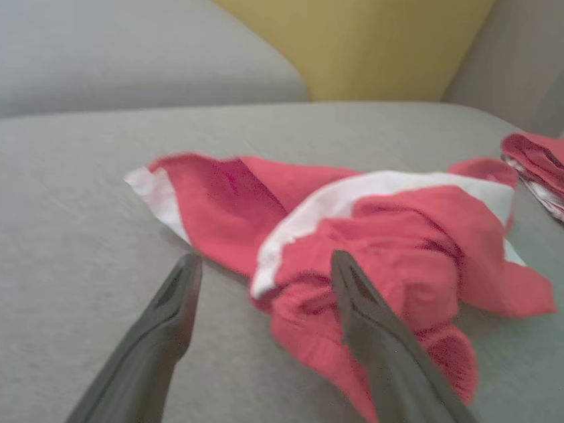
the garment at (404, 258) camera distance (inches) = 6
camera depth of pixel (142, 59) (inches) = 20
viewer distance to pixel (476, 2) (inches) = 25
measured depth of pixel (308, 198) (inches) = 8
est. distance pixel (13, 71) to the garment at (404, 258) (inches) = 22
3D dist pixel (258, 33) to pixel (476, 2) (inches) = 19
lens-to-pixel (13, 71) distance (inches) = 17
